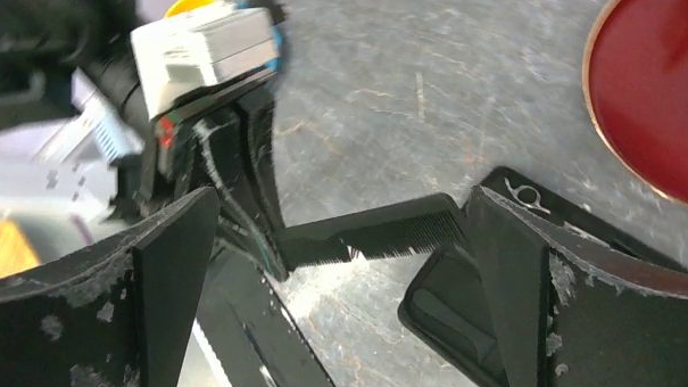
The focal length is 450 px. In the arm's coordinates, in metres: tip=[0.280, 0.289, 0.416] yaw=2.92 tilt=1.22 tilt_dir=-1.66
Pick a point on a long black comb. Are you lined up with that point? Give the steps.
Long black comb: pixel (420, 225)
Spot straight below the gripper: (393, 223)
Offset right in the picture ≈ 0.013 m
Offset up in the picture ≈ -0.001 m
Picture right, in the arm's axes = (cos(yaw), sin(yaw)) = (cos(2.92), sin(2.92)) = (-0.976, 0.220)
Picture up, in the arm's axes = (-sin(yaw), cos(yaw)) = (-0.220, -0.976)
Move = offset right * picture right + offset up * picture up = 0.013 * (-0.976, 0.220) + (-0.001) * (-0.220, -0.976) = (-0.012, 0.004) m
Target = tip + move = (0.280, 0.289) + (-0.012, 0.004) = (0.268, 0.293) m
Length of the move = sqrt((-0.012)^2 + 0.004^2) = 0.013 m
Lined up (within 0.02 m)? 0.013 < 0.02, so yes
